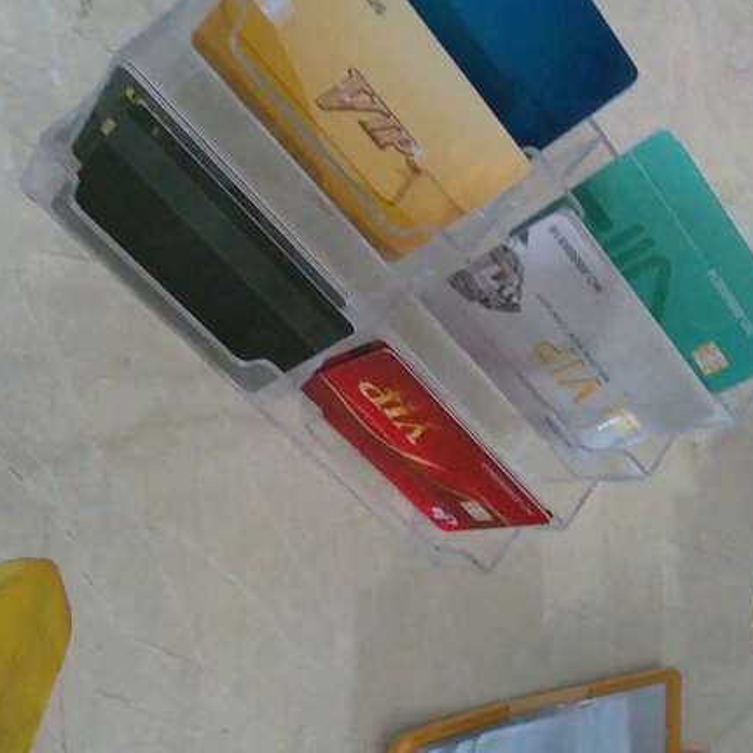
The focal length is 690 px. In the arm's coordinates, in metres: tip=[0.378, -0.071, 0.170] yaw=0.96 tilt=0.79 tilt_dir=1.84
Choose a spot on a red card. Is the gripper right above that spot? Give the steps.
Red card: at (414, 441)
Going straight down, the gripper lands at: (152, 499)
Error right in the picture ≈ 0.076 m
Error up in the picture ≈ 0.018 m
Picture right, in the arm's axes = (cos(yaw), sin(yaw)) = (cos(0.96), sin(0.96)) = (0.574, 0.819)
Picture up, in the arm's axes = (-sin(yaw), cos(yaw)) = (-0.819, 0.574)
Move = error right × picture right + error up × picture up = 0.076 × (0.574, 0.819) + 0.018 × (-0.819, 0.574) = (0.029, 0.073) m
New position = tip + move = (0.378, -0.071) + (0.029, 0.073) = (0.407, 0.002) m
Distance to move = √(0.029² + 0.073²) = 0.079 m
Lined up (within 0.02 m)? 0.079 ≥ 0.02, so no
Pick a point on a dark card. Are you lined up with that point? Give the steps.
Dark card: at (207, 248)
Going straight down, the gripper lands at: (152, 499)
Error right in the picture ≈ 0.004 m
Error up in the picture ≈ 0.073 m
Picture right, in the arm's axes = (cos(yaw), sin(yaw)) = (cos(0.96), sin(0.96)) = (0.574, 0.819)
Picture up, in the arm's axes = (-sin(yaw), cos(yaw)) = (-0.819, 0.574)
Move = error right × picture right + error up × picture up = 0.004 × (0.574, 0.819) + 0.073 × (-0.819, 0.574) = (-0.057, 0.045) m
New position = tip + move = (0.378, -0.071) + (-0.057, 0.045) = (0.321, -0.026) m
Distance to move = √((-0.057)² + 0.045²) = 0.073 m
Lined up (within 0.02 m)? 0.073 ≥ 0.02, so no
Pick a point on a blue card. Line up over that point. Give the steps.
Blue card: at (511, 11)
Going straight down, the gripper lands at: (152, 499)
Error right in the picture ≈ 0.058 m
Error up in the picture ≈ 0.128 m
Picture right, in the arm's axes = (cos(yaw), sin(yaw)) = (cos(0.96), sin(0.96)) = (0.574, 0.819)
Picture up, in the arm's axes = (-sin(yaw), cos(yaw)) = (-0.819, 0.574)
Move = error right × picture right + error up × picture up = 0.058 × (0.574, 0.819) + 0.128 × (-0.819, 0.574) = (-0.072, 0.121) m
New position = tip + move = (0.378, -0.071) + (-0.072, 0.121) = (0.306, 0.050) m
Distance to move = √((-0.072)² + 0.121²) = 0.141 m
Lined up already (within 0.02 m)? 0.141 ≥ 0.02, so no
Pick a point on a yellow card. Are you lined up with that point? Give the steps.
Yellow card: at (364, 98)
Going straight down, the gripper lands at: (152, 499)
Error right in the picture ≈ 0.033 m
Error up in the picture ≈ 0.110 m
Picture right, in the arm's axes = (cos(yaw), sin(yaw)) = (cos(0.96), sin(0.96)) = (0.574, 0.819)
Picture up, in the arm's axes = (-sin(yaw), cos(yaw)) = (-0.819, 0.574)
Move = error right × picture right + error up × picture up = 0.033 × (0.574, 0.819) + 0.110 × (-0.819, 0.574) = (-0.071, 0.090) m
New position = tip + move = (0.378, -0.071) + (-0.071, 0.090) = (0.307, 0.019) m
Distance to move = √((-0.071)² + 0.090²) = 0.115 m
Lined up (within 0.02 m)? 0.115 ≥ 0.02, so no
